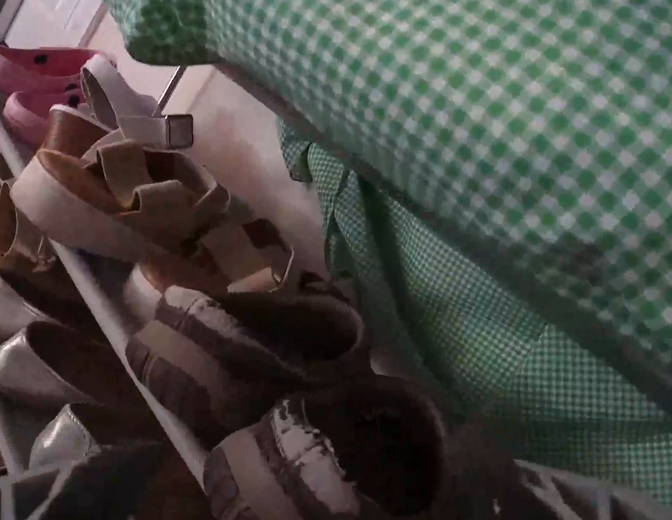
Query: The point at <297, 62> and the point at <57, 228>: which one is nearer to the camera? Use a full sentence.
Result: Looking at the point at <297, 62> and the point at <57, 228>, the camera sits closer to the point at <297, 62>.
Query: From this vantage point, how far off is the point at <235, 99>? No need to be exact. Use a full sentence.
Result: The distance from the camera to the point at <235, 99> is 686 mm.
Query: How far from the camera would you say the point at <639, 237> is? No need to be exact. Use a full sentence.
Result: The distance between the camera and the point at <639, 237> comes out to 106 mm.
